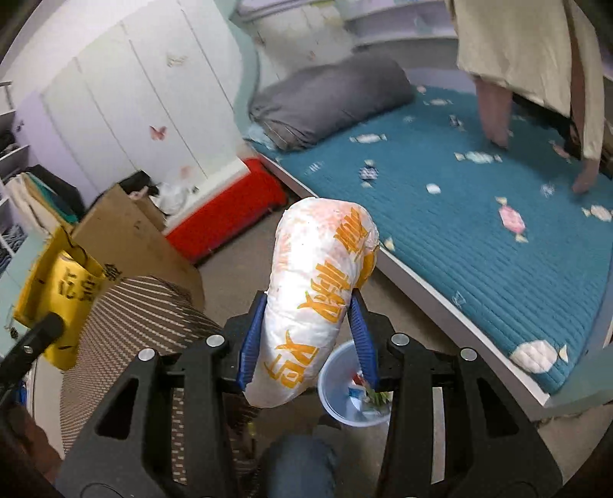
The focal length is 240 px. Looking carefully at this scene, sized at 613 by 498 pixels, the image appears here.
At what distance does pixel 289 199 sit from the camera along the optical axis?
1.614 meters

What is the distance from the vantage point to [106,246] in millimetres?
797

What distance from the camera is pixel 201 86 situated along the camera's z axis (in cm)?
121.0

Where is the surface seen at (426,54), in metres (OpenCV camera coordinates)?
(0.764, -1.173, 1.044)

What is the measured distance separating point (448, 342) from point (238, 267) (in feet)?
3.841

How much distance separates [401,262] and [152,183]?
1583 mm

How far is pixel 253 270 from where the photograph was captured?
130.3cm

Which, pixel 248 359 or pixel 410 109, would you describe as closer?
pixel 248 359

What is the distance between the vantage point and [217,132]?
143.3 centimetres

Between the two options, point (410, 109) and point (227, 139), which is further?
point (227, 139)

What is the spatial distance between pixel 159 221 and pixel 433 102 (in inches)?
70.33

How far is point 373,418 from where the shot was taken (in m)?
0.569

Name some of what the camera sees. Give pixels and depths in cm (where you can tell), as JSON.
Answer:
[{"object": "floor", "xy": [414, 307]}, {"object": "pale bin", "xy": [337, 379], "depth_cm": 62.3}]

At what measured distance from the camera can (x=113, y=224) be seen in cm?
78.4

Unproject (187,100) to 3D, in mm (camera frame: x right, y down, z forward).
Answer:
(-790, -894, 1218)

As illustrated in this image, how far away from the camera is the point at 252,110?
1359mm

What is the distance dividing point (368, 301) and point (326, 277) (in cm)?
89.4

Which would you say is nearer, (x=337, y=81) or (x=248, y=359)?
(x=248, y=359)
